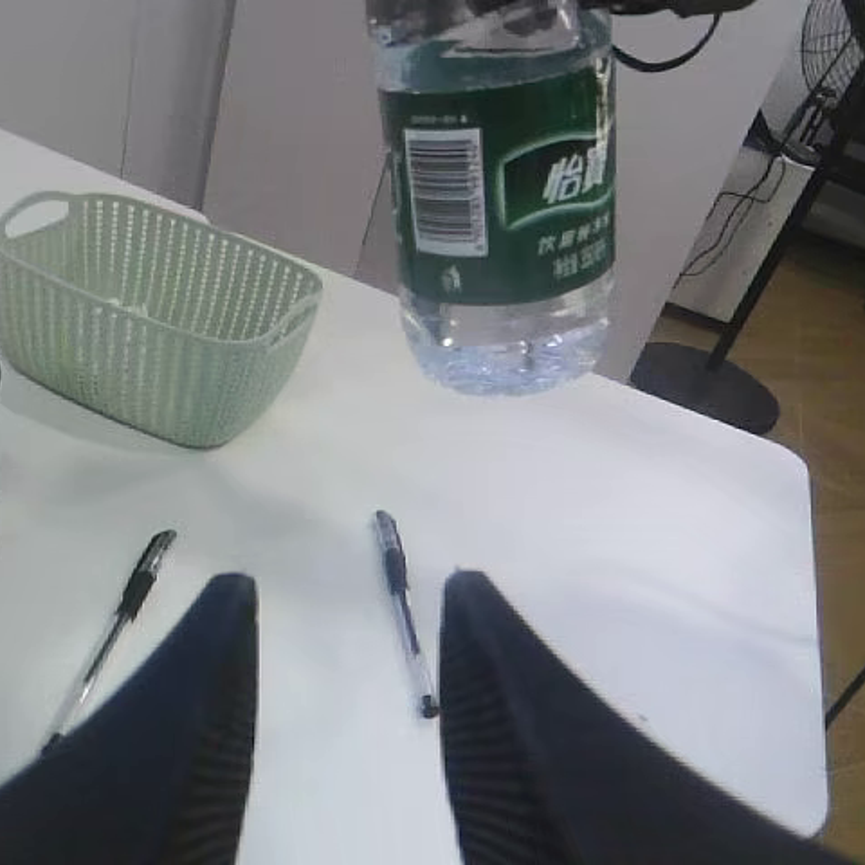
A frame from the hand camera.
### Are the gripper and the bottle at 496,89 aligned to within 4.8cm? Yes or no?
no

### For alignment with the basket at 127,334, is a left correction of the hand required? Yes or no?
yes

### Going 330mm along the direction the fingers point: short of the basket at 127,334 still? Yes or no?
yes

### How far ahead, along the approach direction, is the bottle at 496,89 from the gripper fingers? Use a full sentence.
Along where the gripper points, the separation between its tips and the bottle at 496,89 is 0.180m.

